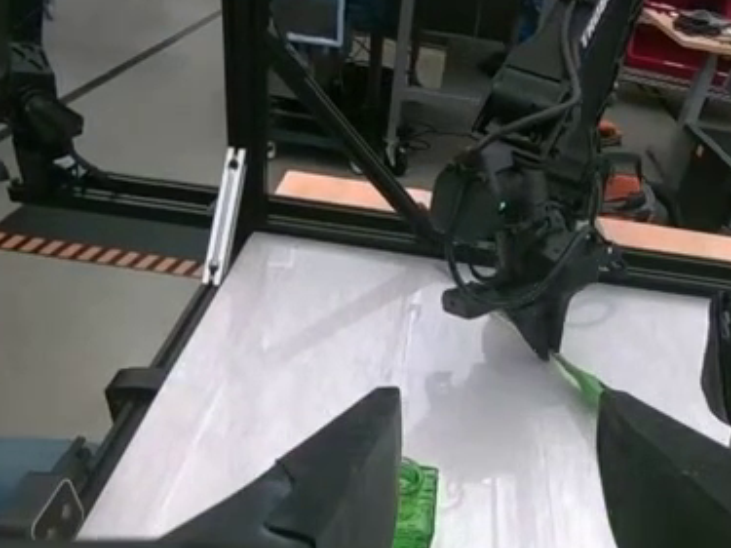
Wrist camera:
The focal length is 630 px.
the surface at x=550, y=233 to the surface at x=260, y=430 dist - 296 mm.
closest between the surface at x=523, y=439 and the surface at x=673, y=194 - The surface at x=523, y=439.
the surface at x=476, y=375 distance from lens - 589 mm.
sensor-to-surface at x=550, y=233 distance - 541 mm.
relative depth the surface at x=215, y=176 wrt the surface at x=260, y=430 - 2252 mm.
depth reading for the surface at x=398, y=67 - 2733 mm.
